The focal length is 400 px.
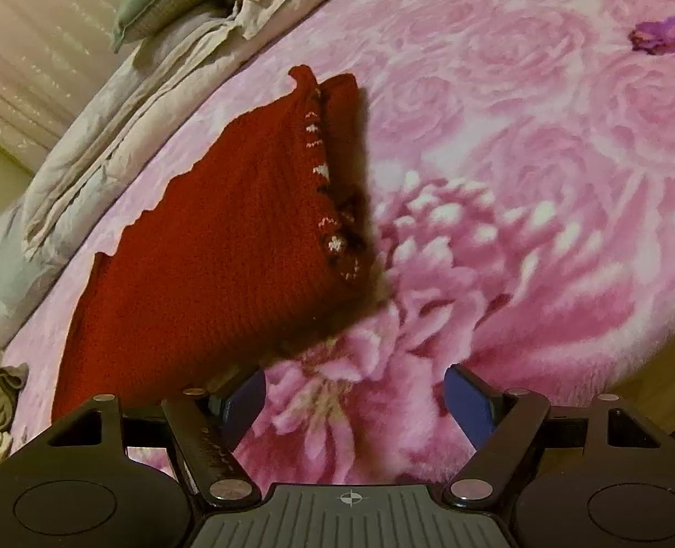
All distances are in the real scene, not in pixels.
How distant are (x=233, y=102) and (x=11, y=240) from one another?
2.887 ft

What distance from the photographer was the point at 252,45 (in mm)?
645

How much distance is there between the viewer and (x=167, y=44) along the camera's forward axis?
651mm

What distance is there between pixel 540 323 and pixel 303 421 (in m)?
0.13

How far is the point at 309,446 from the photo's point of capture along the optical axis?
0.20 meters

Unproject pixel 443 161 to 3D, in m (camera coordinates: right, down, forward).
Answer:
(0.065, -0.070, 0.241)

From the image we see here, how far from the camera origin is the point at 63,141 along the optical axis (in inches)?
30.54

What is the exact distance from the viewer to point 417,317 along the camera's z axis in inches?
7.84

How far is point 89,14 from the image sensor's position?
1.33 meters

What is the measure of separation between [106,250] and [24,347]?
0.51 metres

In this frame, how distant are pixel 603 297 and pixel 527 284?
36mm

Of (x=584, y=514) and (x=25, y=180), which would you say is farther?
(x=25, y=180)

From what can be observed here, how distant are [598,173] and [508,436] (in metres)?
0.16

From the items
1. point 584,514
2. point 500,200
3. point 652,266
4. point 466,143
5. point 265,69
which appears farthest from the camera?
point 265,69

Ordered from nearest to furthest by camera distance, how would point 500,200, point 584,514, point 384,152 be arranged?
point 584,514, point 500,200, point 384,152

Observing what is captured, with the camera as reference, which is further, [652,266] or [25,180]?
[25,180]

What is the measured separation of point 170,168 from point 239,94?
168 mm

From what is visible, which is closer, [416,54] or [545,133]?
[545,133]

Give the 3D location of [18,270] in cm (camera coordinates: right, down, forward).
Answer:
(-84.6, -0.8, 84.1)

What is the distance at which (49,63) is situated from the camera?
1406mm

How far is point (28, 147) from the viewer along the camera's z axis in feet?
5.39

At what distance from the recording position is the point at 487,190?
0.21 metres

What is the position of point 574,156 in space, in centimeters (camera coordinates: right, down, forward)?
(12.4, -6.1, 18.2)
